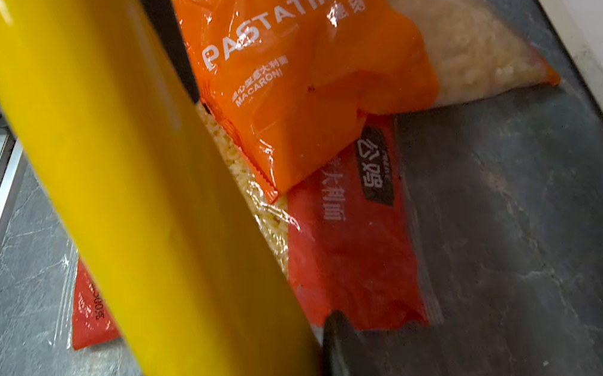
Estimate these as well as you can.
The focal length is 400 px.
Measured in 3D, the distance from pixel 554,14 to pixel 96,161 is 35 centimeters.
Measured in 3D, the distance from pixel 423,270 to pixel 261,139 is 13 centimeters.
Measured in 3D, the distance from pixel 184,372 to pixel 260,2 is 26 centimeters.
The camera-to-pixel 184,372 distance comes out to 7 centimeters.
